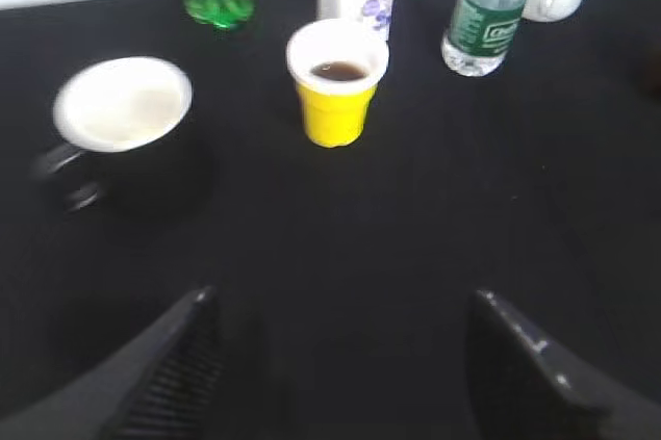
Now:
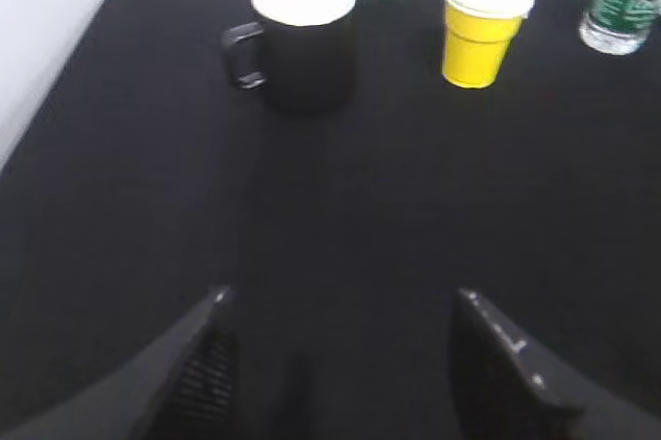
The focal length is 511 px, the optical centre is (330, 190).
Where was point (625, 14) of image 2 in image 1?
[481, 42]
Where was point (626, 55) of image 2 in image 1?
[487, 75]
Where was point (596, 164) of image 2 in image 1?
[468, 227]
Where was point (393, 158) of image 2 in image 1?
[268, 260]
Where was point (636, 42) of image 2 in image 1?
[496, 59]
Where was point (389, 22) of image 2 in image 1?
[243, 66]
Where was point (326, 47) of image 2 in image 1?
[168, 155]
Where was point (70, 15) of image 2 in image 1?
out of view
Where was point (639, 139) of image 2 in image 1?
[505, 187]
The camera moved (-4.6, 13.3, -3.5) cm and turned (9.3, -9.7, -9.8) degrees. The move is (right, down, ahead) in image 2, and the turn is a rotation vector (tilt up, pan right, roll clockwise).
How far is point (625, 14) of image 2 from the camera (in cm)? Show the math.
Match in image 1: (481, 42)
Lens distortion: small
With the camera's turn undone = (481, 42) rotated by (-9.3, 9.7, 9.8) degrees = (592, 157)
Disparity in y = 157 - 14 = 143 px
Pixels from centre = 157 - 190 = -33 px
Depth = (focal length * move down - pixels from centre * move ahead) / disparity = (511 * 13.3 - (-33) * (-3.5)) / 143 = (6796.3 - 115.5) / 143 = 6680.8 / 143 = 46.7 cm
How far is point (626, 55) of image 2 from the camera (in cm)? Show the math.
Match in image 1: (487, 75)
Lens distortion: small
With the camera's turn undone = (487, 75) rotated by (-9.3, 9.7, 9.8) degrees = (595, 192)
Disparity in y = 192 - 55 = 137 px
Pixels from centre = 192 - 190 = 2 px
Depth = (focal length * move down - pixels from centre * move ahead) / disparity = (511 * 13.3 - 2 * (-3.5)) / 137 = (6796.3 - (-7)) / 137 = 6803.3 / 137 = 49.7 cm
